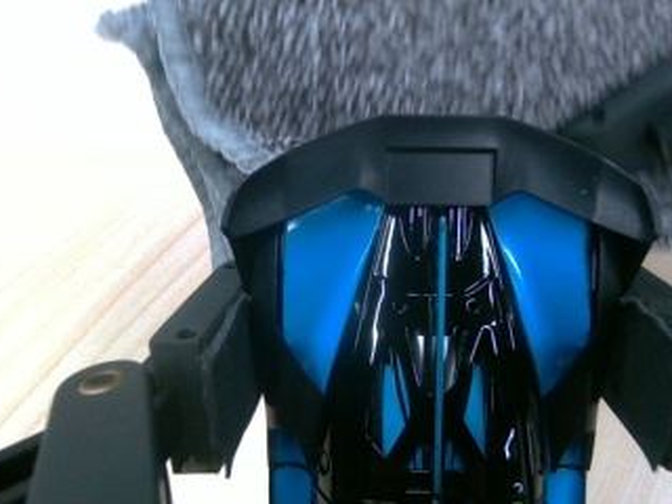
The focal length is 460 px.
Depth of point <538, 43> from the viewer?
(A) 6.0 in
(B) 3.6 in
B
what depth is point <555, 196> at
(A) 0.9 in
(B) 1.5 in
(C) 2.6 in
C
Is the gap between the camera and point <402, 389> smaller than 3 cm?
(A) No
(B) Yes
A
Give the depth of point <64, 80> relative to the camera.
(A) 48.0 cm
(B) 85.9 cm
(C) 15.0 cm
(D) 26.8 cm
D
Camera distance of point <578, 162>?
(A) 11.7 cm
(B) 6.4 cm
B
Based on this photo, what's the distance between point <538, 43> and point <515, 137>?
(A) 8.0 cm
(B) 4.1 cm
B
